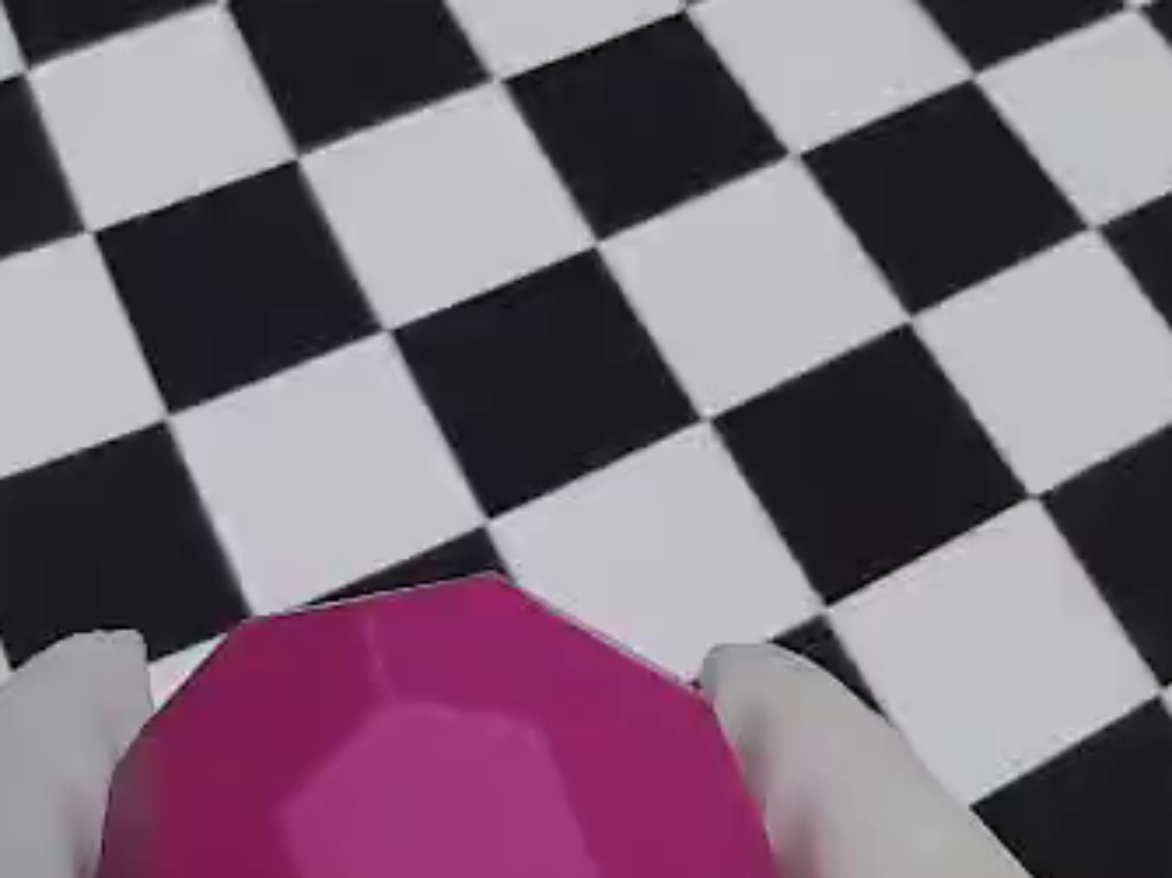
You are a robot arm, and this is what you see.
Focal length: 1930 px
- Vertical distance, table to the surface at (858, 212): 0.0 inches
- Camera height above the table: 5.4 inches
